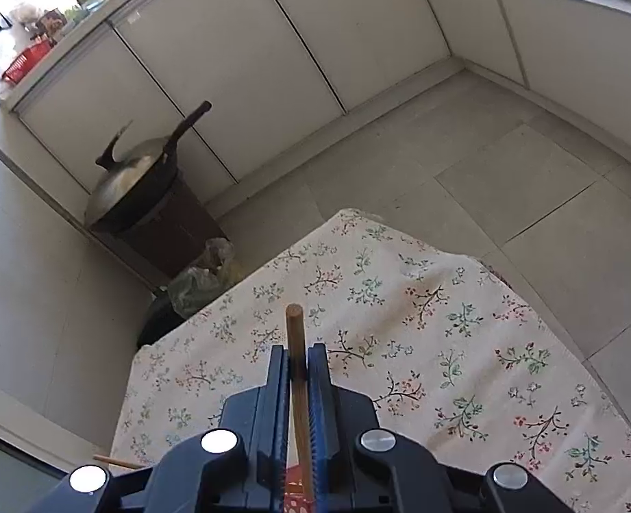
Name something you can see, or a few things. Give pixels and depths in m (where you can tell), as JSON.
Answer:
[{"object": "wooden chopstick", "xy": [294, 334]}, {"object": "tablecloth", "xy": [444, 351], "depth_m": 0.412}]

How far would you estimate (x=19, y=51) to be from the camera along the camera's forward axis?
1118 mm

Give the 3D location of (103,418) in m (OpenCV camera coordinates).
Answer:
(-0.457, 0.354, 0.787)

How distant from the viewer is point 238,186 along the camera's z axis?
1.320 metres

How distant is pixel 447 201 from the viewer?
93.3 centimetres

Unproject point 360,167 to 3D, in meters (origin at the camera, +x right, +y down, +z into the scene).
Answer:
(0.131, -0.256, 1.195)

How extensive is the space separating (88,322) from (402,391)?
2.655ft

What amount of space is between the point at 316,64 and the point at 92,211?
0.738m

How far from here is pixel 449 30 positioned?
3.591ft

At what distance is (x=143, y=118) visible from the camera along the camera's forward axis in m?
1.095

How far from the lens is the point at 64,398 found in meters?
0.710

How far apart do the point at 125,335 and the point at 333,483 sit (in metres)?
1.094

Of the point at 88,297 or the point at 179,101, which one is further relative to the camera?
the point at 179,101

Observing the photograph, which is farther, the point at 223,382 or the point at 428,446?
the point at 223,382

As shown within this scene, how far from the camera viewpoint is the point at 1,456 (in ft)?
1.381

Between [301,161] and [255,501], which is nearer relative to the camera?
[255,501]

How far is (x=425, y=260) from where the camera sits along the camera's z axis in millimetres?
514

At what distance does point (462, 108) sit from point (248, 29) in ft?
2.121
